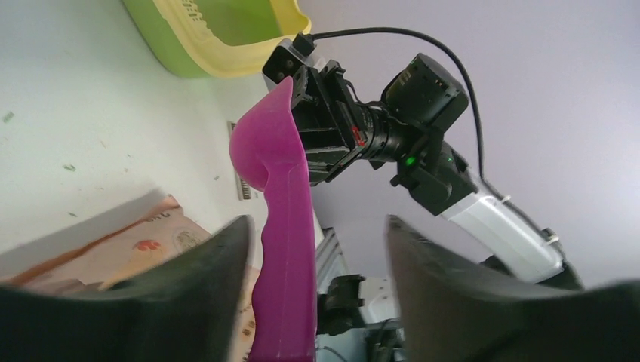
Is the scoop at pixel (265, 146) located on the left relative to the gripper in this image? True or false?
True.
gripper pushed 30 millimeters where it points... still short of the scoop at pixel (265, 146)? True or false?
True.
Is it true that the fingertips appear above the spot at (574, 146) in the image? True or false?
False.
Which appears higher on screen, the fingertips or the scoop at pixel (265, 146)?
The scoop at pixel (265, 146).
